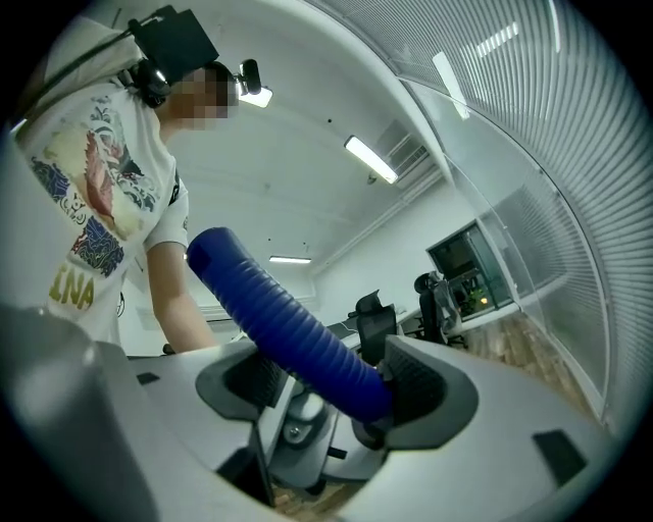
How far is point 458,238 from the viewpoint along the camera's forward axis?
2.641 m

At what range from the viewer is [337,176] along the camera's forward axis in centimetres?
297.2

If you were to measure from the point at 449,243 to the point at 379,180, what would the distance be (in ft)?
6.877

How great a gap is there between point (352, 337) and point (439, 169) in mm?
3457

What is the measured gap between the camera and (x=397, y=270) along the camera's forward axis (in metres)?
3.473

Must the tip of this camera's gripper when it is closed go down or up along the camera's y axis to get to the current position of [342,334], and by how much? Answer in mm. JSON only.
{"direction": "down", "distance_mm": 1049}

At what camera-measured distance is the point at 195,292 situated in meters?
3.755

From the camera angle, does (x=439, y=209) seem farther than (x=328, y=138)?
Yes

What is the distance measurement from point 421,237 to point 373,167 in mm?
1886

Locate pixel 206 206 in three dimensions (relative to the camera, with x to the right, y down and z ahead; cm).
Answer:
(-250.9, -110.1, 253.0)

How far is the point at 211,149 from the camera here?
1.739m

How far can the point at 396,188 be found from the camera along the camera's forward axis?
3.255 m

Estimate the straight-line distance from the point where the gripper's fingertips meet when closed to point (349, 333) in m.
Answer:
2.384

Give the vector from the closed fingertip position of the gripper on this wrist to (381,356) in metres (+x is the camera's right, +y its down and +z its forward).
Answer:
(0.395, 0.681, 0.929)

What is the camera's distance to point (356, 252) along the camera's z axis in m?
4.339

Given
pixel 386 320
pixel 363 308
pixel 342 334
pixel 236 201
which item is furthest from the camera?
pixel 236 201

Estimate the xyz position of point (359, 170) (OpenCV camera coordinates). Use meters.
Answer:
(0.619, -1.908, 2.959)

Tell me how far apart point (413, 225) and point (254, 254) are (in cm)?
434.8

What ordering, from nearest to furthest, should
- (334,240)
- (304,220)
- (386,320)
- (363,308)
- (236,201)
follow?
(386,320) < (363,308) < (236,201) < (304,220) < (334,240)

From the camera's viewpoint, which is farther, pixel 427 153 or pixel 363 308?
pixel 427 153

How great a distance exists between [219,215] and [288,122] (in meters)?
2.314

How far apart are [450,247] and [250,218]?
4443 millimetres

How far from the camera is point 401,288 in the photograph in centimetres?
339.0

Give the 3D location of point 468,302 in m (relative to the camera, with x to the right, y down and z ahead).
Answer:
(2.900, 0.875, 2.521)

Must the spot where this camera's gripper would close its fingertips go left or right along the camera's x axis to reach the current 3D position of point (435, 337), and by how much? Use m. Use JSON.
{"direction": "right", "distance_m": 0.944}

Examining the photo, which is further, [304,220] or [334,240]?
[334,240]

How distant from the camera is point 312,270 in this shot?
5672 millimetres
